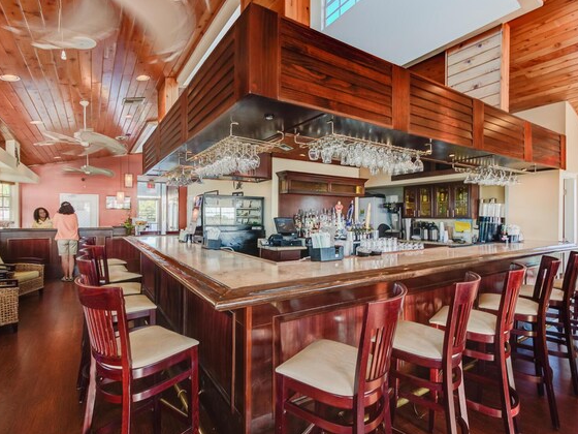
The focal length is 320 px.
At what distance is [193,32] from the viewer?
3.69 m

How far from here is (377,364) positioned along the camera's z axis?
4.63 feet

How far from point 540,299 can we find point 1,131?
8.80 meters

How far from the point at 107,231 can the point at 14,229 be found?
5.60 feet

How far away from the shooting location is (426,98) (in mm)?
2813

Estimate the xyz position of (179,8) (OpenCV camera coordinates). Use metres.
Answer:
(-1.04, -1.97, 3.07)

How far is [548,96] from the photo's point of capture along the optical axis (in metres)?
4.66

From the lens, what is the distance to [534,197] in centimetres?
489

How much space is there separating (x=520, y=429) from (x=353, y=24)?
3.92 meters

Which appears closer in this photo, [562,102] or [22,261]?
[562,102]

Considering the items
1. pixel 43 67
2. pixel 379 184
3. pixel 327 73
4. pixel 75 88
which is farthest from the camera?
pixel 379 184

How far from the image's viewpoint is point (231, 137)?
8.43 feet

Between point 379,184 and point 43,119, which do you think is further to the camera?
point 379,184

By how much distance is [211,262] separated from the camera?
7.77 ft

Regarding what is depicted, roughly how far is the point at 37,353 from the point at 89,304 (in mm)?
2524

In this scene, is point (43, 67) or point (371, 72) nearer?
point (371, 72)

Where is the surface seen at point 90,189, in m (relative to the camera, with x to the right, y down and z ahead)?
(-6.61, -0.91, 10.72)

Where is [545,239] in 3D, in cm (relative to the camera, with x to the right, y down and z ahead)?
(367, 32, 467)

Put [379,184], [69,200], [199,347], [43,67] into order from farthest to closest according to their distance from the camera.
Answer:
1. [69,200]
2. [379,184]
3. [43,67]
4. [199,347]

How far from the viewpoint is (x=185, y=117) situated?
299 centimetres

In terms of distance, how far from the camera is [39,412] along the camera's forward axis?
2.23 m

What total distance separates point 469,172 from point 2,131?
8415mm

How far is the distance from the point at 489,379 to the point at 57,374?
3.37 meters
